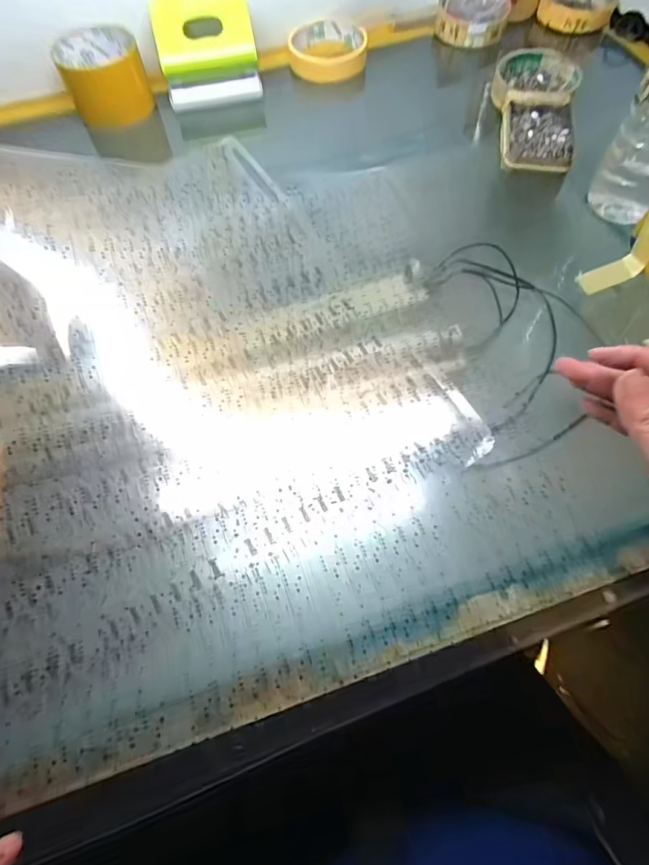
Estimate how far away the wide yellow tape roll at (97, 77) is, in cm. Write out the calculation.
Edge pixels: (86, 27), (120, 129)
Physical size ~ 11.1 cm
Apparent size = sqrt((120 - 86)**2 + (129 - 27)**2) = 108 px
Focal length ~ 460 px
Distance = focal length * physical size / apparent size = 460 * 11.1 / 108 = 47.3 cm
